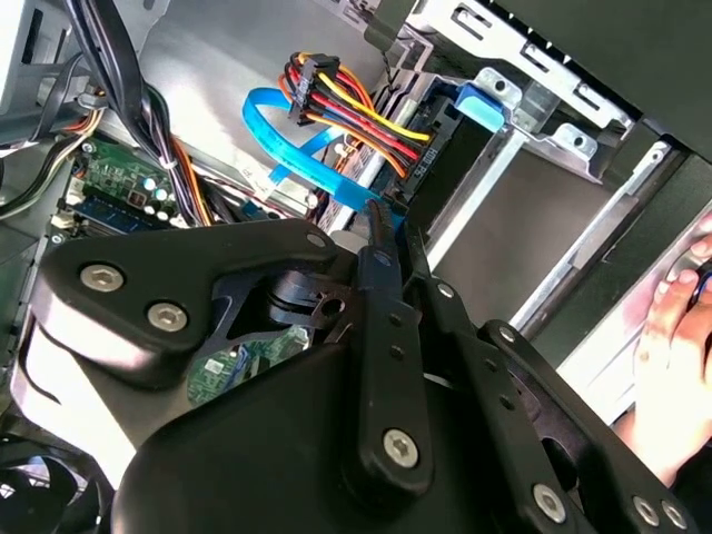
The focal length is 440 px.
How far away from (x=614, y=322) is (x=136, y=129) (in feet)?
1.289

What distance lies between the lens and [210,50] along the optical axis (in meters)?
0.278

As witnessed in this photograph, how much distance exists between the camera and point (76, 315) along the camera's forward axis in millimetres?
65

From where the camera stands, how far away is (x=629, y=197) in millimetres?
155

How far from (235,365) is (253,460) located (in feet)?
1.011

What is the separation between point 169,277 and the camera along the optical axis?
7.9cm

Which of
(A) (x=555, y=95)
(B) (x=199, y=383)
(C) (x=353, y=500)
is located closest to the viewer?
(C) (x=353, y=500)

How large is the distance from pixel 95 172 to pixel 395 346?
0.282 meters

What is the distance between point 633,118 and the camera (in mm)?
143

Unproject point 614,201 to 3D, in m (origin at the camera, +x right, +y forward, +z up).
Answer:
(0.092, 0.155, 0.022)

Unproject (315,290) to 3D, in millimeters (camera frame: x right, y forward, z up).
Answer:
(-10, 112, -7)

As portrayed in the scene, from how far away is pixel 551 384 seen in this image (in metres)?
0.105

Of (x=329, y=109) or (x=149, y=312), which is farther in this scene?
(x=329, y=109)

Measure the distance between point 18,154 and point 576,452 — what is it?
351 mm

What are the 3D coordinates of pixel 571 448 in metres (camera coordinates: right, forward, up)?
(0.047, 0.095, -0.040)

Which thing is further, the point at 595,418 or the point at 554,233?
the point at 554,233

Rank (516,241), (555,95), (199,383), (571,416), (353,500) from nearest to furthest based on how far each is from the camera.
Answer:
(353,500) → (571,416) → (555,95) → (516,241) → (199,383)

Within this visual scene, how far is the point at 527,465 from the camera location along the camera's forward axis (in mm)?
71

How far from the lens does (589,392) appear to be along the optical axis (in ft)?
1.358

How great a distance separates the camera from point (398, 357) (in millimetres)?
85

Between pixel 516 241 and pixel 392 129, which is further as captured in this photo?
pixel 516 241

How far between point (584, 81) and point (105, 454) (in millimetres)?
156
